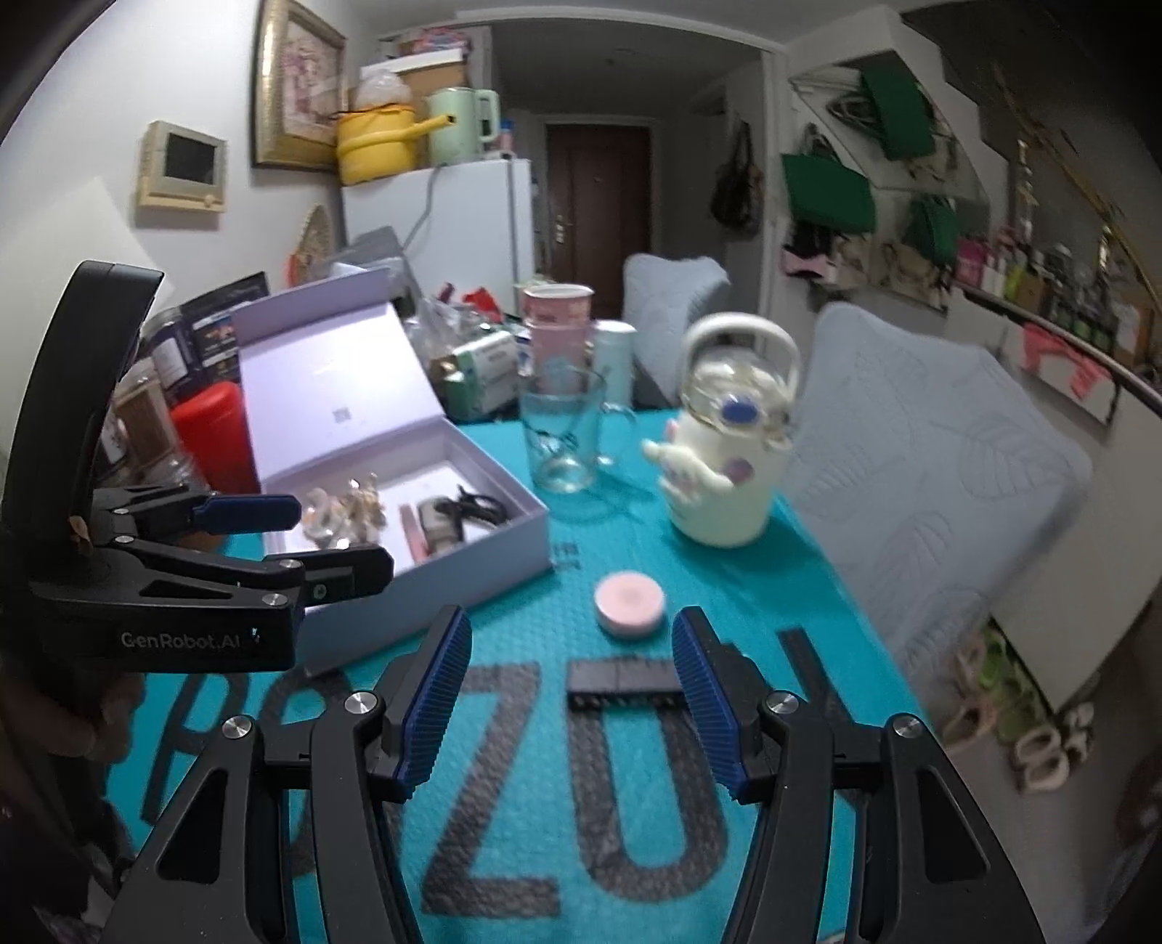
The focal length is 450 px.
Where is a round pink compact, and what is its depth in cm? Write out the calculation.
Position in the image: (629, 601)
Endpoints: (594, 605), (665, 605)
Apparent size = 665 - 594 = 71 px
Actual size: about 5.1 cm
Distance = focal length * actual size / apparent size = 450 * 5.1 / 71 = 32.3 cm
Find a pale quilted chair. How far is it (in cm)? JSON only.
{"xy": [937, 465], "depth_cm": 34.7}
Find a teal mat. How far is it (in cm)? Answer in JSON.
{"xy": [509, 640], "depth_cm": 30.9}
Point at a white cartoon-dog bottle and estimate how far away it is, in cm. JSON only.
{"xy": [727, 465], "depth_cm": 32.4}
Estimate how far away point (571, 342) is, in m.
0.566
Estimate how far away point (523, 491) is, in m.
0.371
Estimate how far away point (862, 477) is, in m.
0.447
